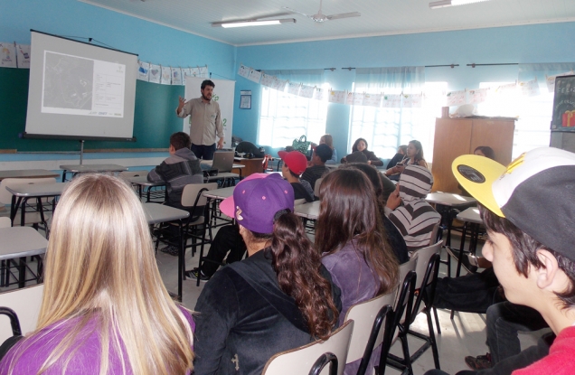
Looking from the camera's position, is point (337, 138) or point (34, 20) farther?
point (337, 138)

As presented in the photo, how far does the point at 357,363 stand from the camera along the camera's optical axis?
156 centimetres

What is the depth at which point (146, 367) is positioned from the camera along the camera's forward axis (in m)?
0.79

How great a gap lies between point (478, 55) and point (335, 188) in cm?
584

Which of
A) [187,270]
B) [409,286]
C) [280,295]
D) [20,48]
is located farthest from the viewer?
[20,48]

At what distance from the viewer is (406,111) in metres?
7.09

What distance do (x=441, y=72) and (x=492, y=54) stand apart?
0.76 meters

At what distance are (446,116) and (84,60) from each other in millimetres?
4953

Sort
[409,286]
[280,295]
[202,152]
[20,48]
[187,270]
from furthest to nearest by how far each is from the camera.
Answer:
[202,152], [20,48], [187,270], [409,286], [280,295]

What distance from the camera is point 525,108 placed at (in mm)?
6105

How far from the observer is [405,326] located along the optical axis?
2053 millimetres

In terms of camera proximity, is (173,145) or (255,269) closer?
(255,269)

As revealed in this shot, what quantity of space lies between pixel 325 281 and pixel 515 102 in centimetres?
607

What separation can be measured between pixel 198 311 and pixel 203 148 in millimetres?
5865

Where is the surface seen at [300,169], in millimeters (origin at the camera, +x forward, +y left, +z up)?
(3541, -110, 152)

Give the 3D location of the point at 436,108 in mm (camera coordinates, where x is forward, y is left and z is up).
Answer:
(6809, -2410, 1275)

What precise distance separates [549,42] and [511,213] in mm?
6552

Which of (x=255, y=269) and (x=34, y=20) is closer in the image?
(x=255, y=269)

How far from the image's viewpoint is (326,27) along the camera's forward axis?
719 centimetres

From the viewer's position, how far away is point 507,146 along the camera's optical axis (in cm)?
525

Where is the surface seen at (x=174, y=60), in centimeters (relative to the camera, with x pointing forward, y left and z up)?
(759, 205, 230)

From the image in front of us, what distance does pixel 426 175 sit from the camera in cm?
266

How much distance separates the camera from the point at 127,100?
20.7ft
